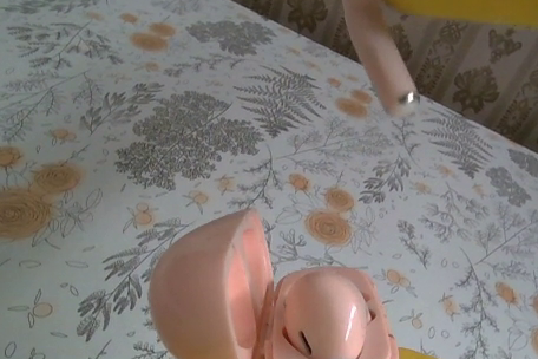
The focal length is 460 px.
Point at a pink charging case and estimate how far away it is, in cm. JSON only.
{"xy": [217, 305], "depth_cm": 6.1}
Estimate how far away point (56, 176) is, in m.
0.32
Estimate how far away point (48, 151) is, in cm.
33.7
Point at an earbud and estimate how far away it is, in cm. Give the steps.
Pixel: (325, 311)
Endpoints: (286, 306), (364, 332)
Span in pixels = √((364 − 286)² + (332 − 306)²) = 82 px
True span ≈ 1.2 cm
Depth = focal length × true span / span in pixels = 460 × 1.2 / 82 = 6.7 cm
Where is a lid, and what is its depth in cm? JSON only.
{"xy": [211, 281], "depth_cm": 6.3}
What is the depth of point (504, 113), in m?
0.68
